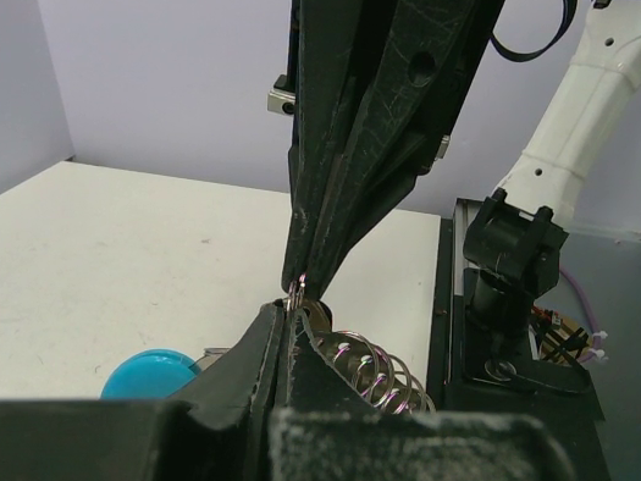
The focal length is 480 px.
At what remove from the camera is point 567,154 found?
0.436 metres

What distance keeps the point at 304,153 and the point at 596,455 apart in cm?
40.9

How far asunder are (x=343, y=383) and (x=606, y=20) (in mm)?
468

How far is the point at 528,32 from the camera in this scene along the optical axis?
0.669m

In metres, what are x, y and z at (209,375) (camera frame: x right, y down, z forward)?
(-0.021, 0.025, 0.089)

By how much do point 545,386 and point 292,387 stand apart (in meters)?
0.453

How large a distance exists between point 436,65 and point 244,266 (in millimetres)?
500

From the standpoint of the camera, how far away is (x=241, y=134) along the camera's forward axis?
840 millimetres

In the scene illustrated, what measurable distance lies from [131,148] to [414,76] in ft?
2.819

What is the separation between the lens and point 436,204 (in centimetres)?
82.3

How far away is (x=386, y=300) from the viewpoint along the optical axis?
22.84 inches

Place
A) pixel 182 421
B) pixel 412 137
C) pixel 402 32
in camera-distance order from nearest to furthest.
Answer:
pixel 182 421, pixel 402 32, pixel 412 137

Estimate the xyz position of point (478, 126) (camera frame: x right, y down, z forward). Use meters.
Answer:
(0.239, -0.173, 0.746)

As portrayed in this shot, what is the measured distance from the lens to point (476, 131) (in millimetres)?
750

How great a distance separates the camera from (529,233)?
44.0 centimetres

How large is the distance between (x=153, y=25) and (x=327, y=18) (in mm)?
746

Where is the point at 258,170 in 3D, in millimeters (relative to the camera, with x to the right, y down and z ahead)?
(-112, -125, 866)

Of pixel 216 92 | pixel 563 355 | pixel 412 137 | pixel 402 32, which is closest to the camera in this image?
pixel 402 32

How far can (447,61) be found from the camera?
0.161 m

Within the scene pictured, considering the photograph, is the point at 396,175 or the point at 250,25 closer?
the point at 396,175

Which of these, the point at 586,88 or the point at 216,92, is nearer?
the point at 586,88

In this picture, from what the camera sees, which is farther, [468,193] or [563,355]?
[468,193]

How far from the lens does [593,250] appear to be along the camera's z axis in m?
0.705
